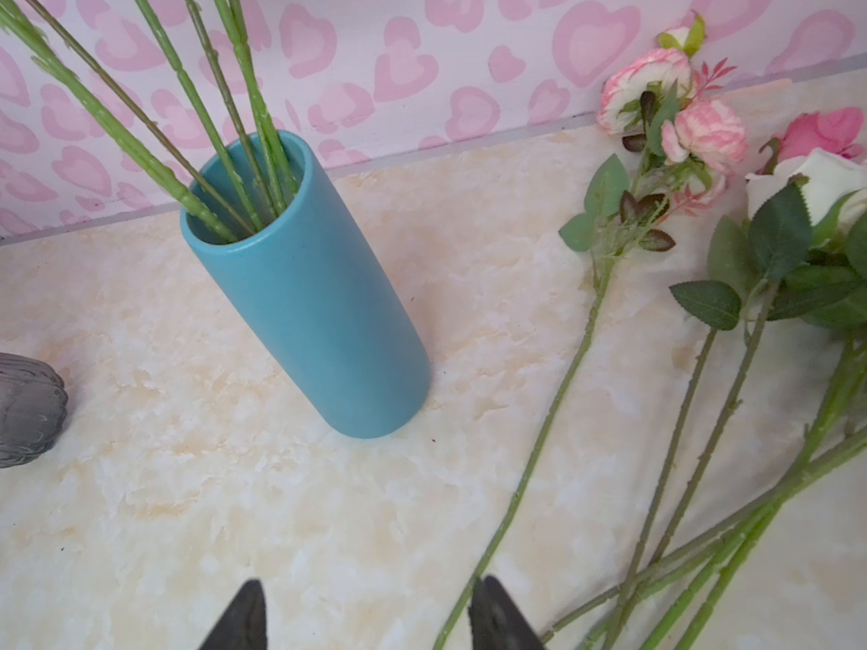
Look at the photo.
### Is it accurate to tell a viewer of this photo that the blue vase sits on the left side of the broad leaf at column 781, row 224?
Yes.

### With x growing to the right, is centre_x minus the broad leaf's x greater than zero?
No.

